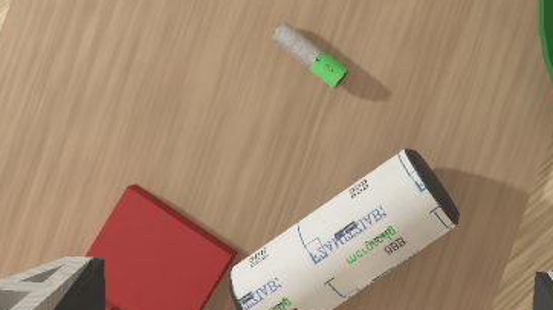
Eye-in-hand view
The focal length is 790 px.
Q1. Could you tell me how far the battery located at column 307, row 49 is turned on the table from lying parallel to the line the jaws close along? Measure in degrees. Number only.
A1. 36

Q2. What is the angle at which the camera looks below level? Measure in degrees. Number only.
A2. 77

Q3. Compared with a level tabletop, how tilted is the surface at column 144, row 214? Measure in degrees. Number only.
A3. 0

